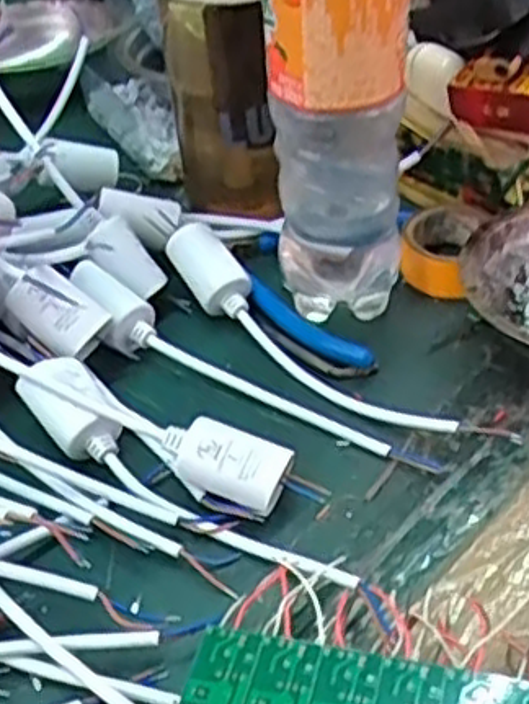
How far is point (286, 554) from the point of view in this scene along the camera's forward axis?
0.379 meters

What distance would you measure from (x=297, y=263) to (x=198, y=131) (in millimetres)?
89

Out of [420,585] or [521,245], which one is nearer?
[420,585]

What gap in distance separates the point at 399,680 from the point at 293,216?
0.244m

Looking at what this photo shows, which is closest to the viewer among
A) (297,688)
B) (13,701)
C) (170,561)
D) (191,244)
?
(297,688)

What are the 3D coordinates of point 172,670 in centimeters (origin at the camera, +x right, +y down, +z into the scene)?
(-3.4, 11.7, 35.1)

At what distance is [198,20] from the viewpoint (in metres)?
0.485

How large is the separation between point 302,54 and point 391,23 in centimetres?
3.7

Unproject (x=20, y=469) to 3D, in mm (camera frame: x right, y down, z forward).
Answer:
(-102, 50, 410)

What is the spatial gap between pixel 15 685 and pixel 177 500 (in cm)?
9.7

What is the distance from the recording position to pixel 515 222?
1.614 ft

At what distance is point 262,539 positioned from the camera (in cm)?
38.6

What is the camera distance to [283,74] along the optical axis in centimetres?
41.5

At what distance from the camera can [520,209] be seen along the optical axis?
1.626 ft

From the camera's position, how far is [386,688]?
0.998 feet

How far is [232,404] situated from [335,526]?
90 millimetres

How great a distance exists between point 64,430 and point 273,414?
95mm

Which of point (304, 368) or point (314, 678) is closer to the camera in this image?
point (314, 678)

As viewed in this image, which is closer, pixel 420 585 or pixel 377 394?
pixel 420 585

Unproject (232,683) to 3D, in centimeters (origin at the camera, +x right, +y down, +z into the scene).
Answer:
(-1.0, 10.8, 31.0)

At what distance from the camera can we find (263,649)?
0.318 metres

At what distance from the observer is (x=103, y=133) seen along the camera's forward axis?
25.78 inches

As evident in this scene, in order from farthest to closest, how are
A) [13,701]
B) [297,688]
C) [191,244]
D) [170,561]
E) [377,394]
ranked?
1. [191,244]
2. [377,394]
3. [170,561]
4. [13,701]
5. [297,688]
